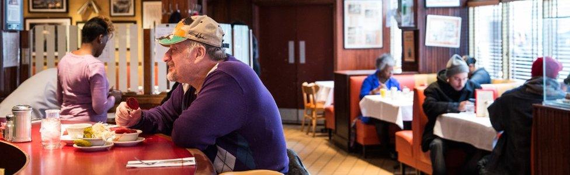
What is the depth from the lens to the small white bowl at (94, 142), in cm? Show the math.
Opposite edges: (81, 139), (106, 142)
Real size across the view ≈ 10.9 cm
Size in pixels = √((106 - 81)² + (142 - 139)²) = 25 px
Focal length ≈ 770 px
Depth = focal length · real size / size in pixels = 770 · 10.9 / 25 = 335.7 cm
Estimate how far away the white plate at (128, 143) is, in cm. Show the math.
Opposite edges: (114, 145), (146, 139)
Real size across the view ≈ 14.4 cm
Size in pixels = √((146 - 114)² + (145 - 139)²) = 33 px
Depth = focal length · real size / size in pixels = 770 · 14.4 / 33 = 336.0 cm
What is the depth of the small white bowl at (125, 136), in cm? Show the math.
Opposite edges: (114, 137), (141, 132)
Real size across the view ≈ 12.6 cm
Size in pixels = √((141 - 114)² + (137 - 132)²) = 27 px
Depth = focal length · real size / size in pixels = 770 · 12.6 / 27 = 359.3 cm
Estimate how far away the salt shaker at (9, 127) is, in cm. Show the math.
Opposite edges: (8, 114), (8, 141)
Real size across the view ≈ 12.4 cm
Size in pixels = 141 - 114 = 27 px
Depth = focal length · real size / size in pixels = 770 · 12.4 / 27 = 353.6 cm
